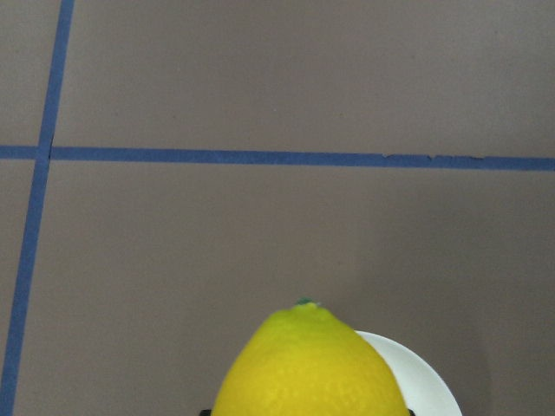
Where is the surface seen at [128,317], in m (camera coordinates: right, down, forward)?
(-0.095, 0.068, 0.257)

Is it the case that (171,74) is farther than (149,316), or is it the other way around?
(171,74)

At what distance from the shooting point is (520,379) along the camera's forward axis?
9.81 inches

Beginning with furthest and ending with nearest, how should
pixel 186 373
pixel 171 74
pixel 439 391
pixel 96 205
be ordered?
1. pixel 171 74
2. pixel 96 205
3. pixel 186 373
4. pixel 439 391

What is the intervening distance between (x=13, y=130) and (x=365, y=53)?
25.8cm

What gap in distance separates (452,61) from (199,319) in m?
0.26

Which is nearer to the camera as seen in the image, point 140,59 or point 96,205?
point 96,205

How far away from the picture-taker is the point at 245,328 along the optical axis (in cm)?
25.6

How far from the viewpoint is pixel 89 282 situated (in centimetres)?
26.1

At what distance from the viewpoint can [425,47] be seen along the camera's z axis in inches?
11.72

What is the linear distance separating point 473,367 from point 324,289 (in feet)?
0.34

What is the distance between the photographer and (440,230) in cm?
26.9

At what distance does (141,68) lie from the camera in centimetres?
29.3

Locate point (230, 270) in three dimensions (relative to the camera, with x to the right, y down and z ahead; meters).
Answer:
(-0.031, 0.040, 0.263)

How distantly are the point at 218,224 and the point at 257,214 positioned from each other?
1.06 inches

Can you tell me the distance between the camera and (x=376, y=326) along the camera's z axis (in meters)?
0.26

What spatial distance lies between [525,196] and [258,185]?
18.2 centimetres

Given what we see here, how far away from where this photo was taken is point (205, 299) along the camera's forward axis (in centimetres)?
26.0

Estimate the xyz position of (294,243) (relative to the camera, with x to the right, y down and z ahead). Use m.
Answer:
(0.011, 0.022, 0.267)

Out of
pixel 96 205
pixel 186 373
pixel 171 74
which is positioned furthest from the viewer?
pixel 171 74

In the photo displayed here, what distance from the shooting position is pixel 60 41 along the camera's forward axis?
0.975ft

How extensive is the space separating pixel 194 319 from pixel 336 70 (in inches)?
7.85

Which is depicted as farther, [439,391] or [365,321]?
[365,321]
